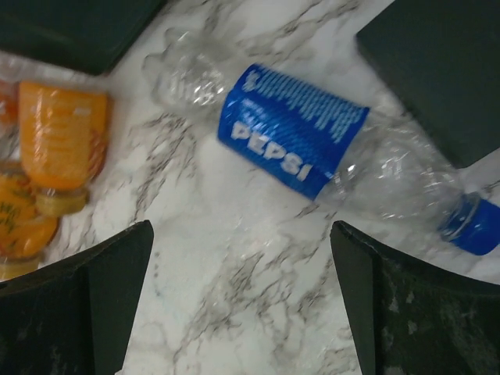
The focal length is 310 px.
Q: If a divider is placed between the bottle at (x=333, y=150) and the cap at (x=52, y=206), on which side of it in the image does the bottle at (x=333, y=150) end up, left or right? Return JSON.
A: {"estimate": "right"}
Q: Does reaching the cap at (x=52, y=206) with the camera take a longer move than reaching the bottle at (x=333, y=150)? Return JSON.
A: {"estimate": "yes"}
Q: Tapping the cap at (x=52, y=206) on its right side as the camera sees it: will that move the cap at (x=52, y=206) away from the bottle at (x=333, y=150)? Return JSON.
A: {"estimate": "yes"}
